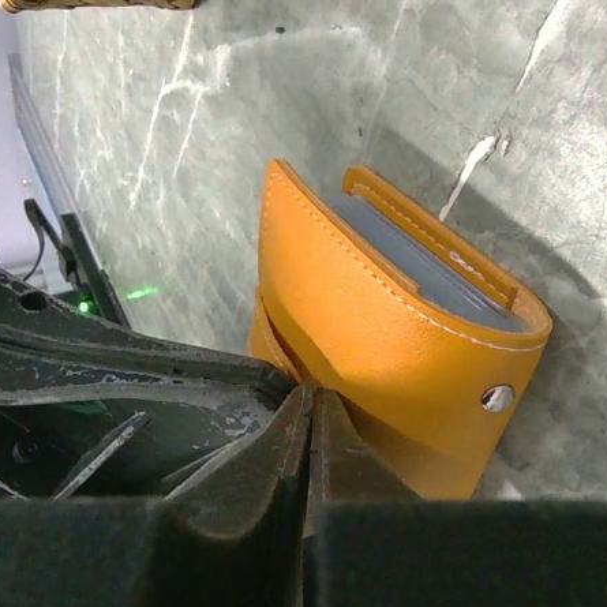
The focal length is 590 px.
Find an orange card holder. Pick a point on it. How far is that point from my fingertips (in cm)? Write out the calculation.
Where the fingertips would meet: pixel (317, 399), depth ~ 14.9 cm
Orange card holder: pixel (396, 321), depth ~ 11.7 cm
Ahead = object depth - fingertip depth = 11.7 - 14.9 = -3.2 cm
Right of the fingertips ~ 1.7 cm
Down from the fingertips ~ -1.9 cm
Distance = sqrt(ahead**2 + right**2 + down**2) = sqrt((-3.2)**2 + 1.7**2 + (-1.9)**2) = 4.1 cm
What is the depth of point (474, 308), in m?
0.117
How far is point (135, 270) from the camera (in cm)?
37.9
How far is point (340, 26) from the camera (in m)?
0.147
